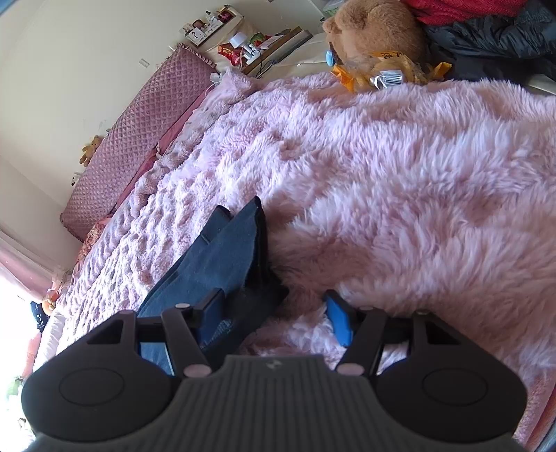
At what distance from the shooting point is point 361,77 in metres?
0.262

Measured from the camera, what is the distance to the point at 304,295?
0.148 m

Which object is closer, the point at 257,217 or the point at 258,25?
the point at 257,217

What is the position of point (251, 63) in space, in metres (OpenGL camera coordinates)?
(-0.139, 0.908, -1.178)

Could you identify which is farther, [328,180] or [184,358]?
[328,180]

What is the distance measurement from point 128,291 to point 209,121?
60.9 centimetres

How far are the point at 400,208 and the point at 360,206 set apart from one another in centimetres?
2.5

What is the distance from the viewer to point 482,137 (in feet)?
0.339

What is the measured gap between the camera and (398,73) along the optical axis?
8.79 inches

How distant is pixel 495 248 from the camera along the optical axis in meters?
0.086

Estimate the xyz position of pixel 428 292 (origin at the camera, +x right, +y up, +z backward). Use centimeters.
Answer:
(6.8, -2.6, -10.2)

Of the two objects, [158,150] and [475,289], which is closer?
[475,289]

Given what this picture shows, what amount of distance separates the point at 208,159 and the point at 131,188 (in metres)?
1.733

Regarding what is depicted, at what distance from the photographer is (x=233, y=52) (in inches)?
56.80

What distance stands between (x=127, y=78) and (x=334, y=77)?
7.118ft

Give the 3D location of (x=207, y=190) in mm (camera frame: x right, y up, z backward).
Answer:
(-118, 73, -429)

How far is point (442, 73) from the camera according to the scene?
0.231 metres

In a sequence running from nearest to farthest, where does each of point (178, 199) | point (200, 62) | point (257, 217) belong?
point (257, 217) < point (178, 199) < point (200, 62)

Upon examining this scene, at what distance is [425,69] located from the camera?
0.267 metres

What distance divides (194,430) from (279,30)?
95.85 inches

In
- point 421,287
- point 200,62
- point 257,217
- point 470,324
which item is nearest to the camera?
point 470,324

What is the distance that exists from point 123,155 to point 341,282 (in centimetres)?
221.4

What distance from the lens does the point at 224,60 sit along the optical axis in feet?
5.135
